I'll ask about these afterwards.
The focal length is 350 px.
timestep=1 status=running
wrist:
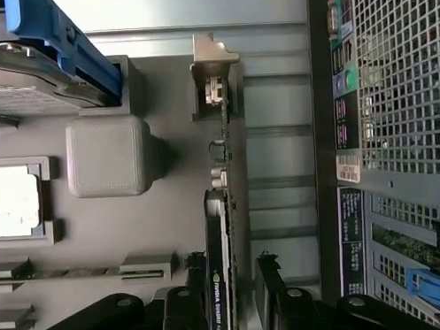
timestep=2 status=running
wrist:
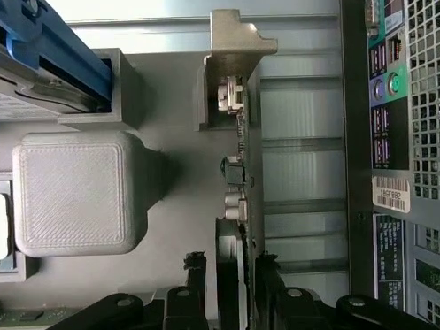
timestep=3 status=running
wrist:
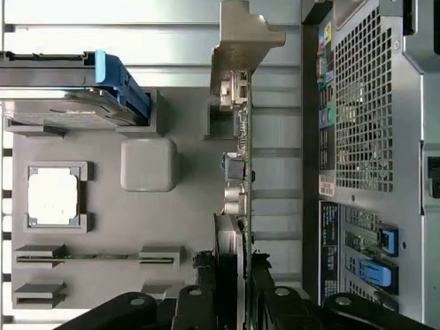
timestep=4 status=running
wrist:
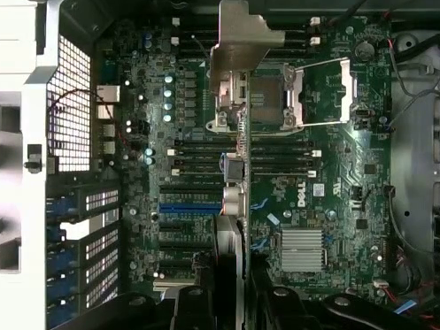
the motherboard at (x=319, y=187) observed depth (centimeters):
36.4
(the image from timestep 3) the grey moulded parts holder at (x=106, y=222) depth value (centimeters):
31.9
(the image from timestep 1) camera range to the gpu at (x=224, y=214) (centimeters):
18.9
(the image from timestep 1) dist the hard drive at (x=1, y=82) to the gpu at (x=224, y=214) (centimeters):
12.1
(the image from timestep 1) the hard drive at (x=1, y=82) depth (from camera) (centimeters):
14.1
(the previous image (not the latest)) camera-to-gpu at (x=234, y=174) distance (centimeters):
15.1
